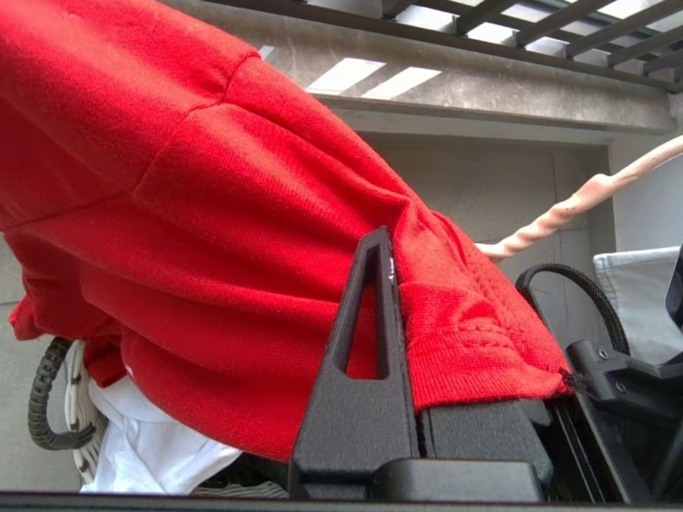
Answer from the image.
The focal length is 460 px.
Q1. The spot at pixel [662, 200] or the spot at pixel [479, 68]: which one is nearer the camera?
A1. spot at pixel [479, 68]

Q2. Which lies at a shorter distance from the camera: the spot at pixel [100, 349] or the spot at pixel [576, 316]?
A2. spot at pixel [100, 349]

Q3. How far off is the spot at pixel [575, 43] from whoever took this picture in inches?
A3. 30.5

Q4. From where the camera sits, does the spot at pixel [403, 154] lie nearer than the spot at pixel [602, 239]?
A4. Yes

Q5. Could you work out the distance between the spot at pixel [100, 349] and the spot at pixel [662, 200] in inches?
A5. 53.0

